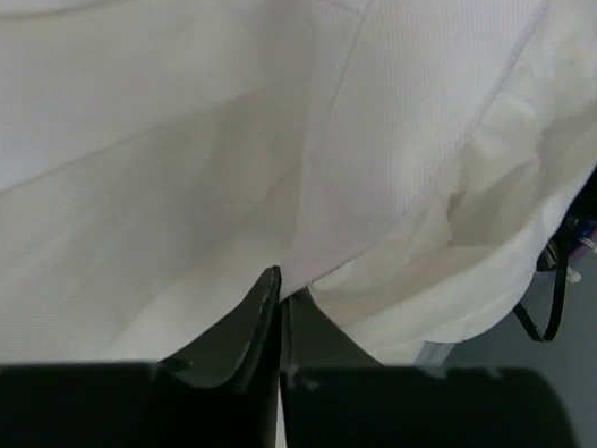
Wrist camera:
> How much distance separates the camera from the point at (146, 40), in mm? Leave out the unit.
178
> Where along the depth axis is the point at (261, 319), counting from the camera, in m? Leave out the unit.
0.099
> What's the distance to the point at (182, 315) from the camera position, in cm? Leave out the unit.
21.0
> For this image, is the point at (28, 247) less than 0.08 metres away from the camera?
No.
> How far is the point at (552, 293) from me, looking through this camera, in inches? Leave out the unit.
13.2
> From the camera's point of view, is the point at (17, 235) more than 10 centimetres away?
Yes.
